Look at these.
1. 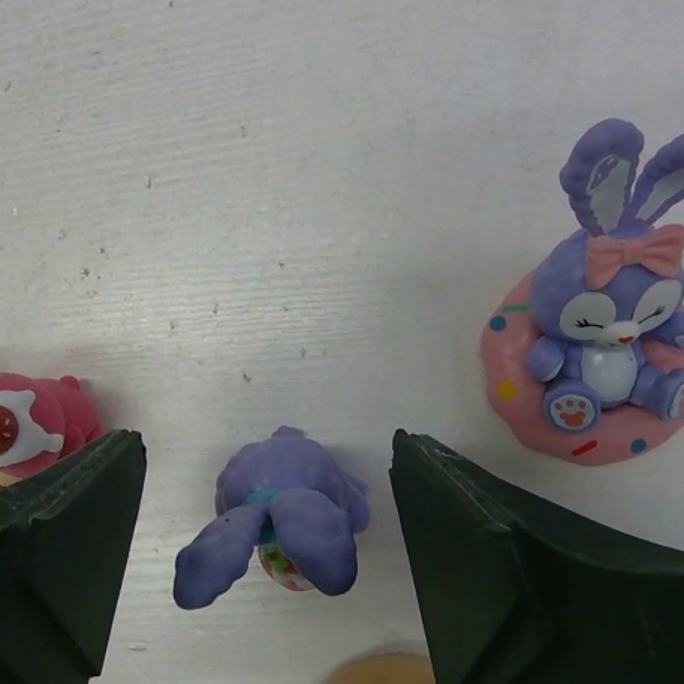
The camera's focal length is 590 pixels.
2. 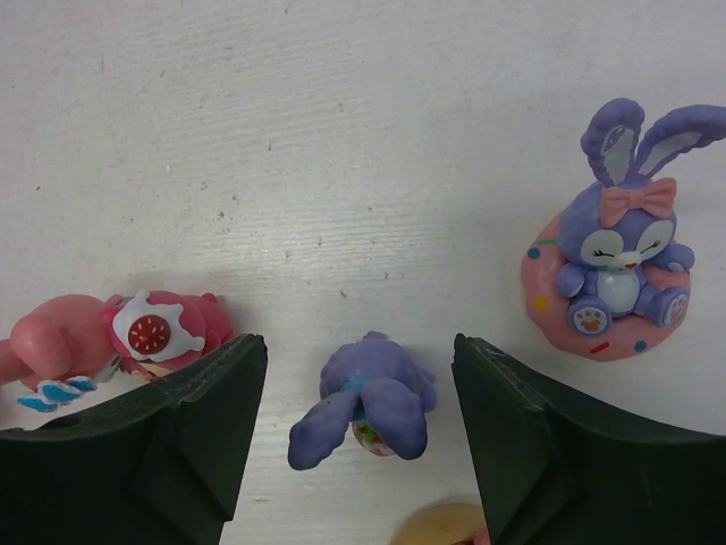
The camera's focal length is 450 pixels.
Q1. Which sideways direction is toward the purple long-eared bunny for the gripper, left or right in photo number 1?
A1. Right

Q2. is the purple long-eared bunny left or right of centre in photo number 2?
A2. Right

